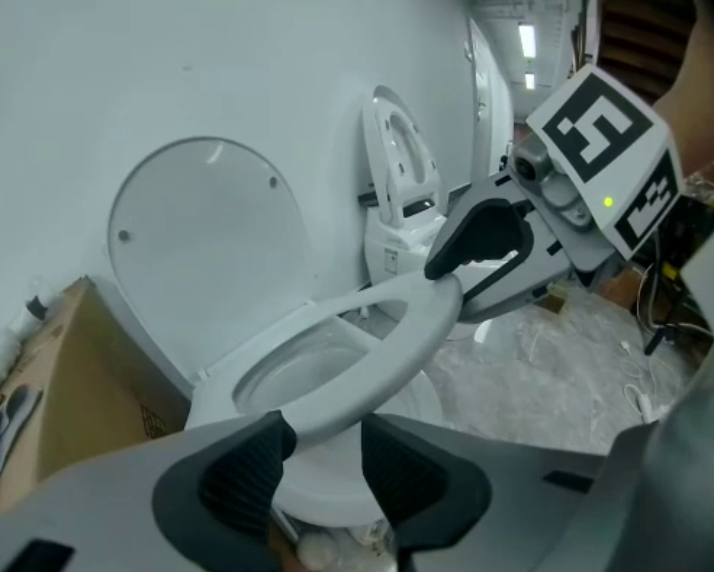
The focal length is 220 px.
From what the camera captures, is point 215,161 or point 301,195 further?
point 301,195

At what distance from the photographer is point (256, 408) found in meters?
0.391

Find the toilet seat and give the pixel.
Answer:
(412,344)

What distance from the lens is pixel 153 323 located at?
0.854 feet

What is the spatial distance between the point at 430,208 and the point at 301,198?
1.928 ft

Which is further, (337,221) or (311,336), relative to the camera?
(337,221)

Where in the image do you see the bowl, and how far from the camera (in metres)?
[222,381], 0.339 metres

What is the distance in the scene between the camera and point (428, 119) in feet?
4.194

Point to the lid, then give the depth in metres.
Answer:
(202,244), 0.309 metres

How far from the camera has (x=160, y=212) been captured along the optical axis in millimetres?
246

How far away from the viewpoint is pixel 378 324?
1.090 meters

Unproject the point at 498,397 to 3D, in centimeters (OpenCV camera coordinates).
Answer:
(56.6, 41.7, 73.9)

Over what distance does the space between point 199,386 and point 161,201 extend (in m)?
0.344

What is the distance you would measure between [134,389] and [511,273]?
56.8 centimetres

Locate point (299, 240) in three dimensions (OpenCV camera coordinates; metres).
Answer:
(-0.123, -0.102, 0.462)

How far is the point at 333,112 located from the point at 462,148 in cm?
183.4

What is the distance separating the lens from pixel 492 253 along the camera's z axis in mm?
212

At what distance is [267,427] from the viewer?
73mm

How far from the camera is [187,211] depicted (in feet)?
0.916

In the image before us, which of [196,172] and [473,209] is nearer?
[473,209]
